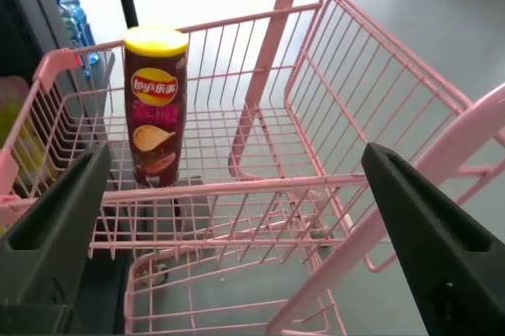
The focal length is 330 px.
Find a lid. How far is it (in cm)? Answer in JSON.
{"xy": [152, 41], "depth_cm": 32.5}
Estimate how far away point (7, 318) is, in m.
0.062
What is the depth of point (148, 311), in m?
0.825
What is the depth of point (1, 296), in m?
0.065
